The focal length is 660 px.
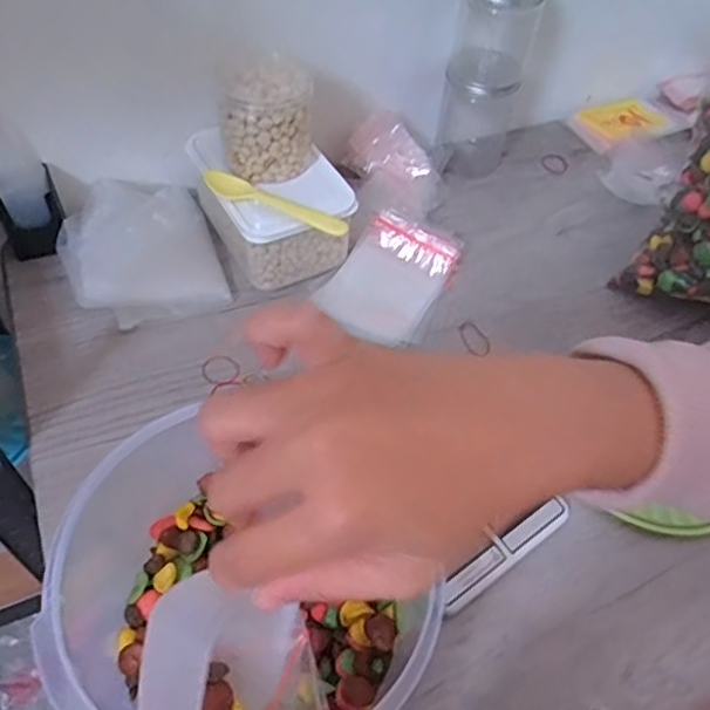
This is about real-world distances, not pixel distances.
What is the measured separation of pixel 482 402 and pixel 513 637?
383mm

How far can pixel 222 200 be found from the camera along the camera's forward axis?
0.674 m

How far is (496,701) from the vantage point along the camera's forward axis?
1.589 ft

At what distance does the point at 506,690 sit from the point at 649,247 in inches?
19.36

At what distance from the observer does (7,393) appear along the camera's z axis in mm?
704

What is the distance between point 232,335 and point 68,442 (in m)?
0.186

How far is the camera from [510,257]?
2.594 feet

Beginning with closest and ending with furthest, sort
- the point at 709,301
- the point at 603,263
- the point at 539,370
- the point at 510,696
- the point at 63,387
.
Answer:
the point at 539,370
the point at 510,696
the point at 63,387
the point at 709,301
the point at 603,263

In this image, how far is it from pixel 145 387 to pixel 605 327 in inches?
19.13

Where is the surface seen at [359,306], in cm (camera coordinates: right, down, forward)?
(0.4, -5.2, 69.8)

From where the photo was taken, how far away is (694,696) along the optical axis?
1.668 feet

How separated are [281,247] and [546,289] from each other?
12.14 inches

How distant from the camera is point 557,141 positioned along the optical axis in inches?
36.77

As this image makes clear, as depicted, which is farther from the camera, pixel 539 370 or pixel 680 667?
pixel 680 667

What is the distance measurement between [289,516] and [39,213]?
642mm

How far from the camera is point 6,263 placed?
736 mm

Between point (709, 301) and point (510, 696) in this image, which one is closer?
point (510, 696)

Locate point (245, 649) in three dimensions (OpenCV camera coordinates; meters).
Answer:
(-0.041, 0.111, 0.249)

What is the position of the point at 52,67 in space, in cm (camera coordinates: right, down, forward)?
(-30.6, -29.0, 66.5)

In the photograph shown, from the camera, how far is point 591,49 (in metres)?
1.067

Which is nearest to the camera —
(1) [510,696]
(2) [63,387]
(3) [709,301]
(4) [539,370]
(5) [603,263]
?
(4) [539,370]

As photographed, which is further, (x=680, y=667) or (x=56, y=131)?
(x=56, y=131)

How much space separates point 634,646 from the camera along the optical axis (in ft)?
1.730
